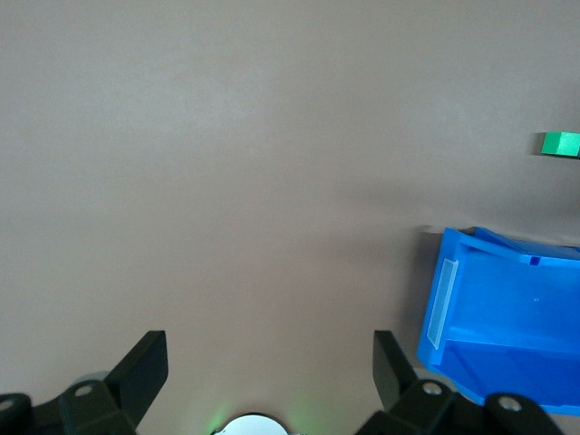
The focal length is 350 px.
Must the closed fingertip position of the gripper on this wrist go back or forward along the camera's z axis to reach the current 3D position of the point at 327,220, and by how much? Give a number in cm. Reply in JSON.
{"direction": "forward", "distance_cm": 45.5}

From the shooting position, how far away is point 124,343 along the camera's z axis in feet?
2.260

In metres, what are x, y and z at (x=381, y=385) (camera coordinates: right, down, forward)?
(0.035, 0.065, 0.138)

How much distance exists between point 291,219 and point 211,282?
0.191 m

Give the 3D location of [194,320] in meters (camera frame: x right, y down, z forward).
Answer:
(-0.188, 0.190, 0.672)

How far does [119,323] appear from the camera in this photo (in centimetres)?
67.9

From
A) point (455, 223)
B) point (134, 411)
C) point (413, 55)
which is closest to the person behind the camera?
point (134, 411)

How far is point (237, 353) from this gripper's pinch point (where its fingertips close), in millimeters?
566

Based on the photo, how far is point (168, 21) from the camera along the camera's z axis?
0.552 m

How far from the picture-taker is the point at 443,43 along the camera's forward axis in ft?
1.797

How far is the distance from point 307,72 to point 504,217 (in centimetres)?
41.8

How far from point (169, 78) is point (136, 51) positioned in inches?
2.63

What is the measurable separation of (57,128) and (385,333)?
664mm

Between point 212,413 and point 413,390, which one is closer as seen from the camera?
point 413,390

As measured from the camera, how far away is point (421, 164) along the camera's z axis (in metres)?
0.592

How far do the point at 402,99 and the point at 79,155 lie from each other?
0.558 m

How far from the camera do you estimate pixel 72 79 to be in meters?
0.577

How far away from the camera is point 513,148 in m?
0.582

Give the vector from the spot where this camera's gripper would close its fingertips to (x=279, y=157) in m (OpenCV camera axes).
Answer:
(-0.012, -0.171, 0.432)

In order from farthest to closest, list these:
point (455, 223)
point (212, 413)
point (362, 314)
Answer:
point (212, 413)
point (362, 314)
point (455, 223)

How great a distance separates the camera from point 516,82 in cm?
55.8

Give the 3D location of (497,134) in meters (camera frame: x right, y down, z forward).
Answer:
(0.340, -0.144, 0.577)

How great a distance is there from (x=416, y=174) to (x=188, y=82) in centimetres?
40.9

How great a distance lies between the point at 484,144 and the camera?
0.582m

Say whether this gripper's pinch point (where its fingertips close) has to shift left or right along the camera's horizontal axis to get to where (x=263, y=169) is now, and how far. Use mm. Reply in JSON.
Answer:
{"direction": "left", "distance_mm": 40}

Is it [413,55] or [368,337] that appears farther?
[368,337]
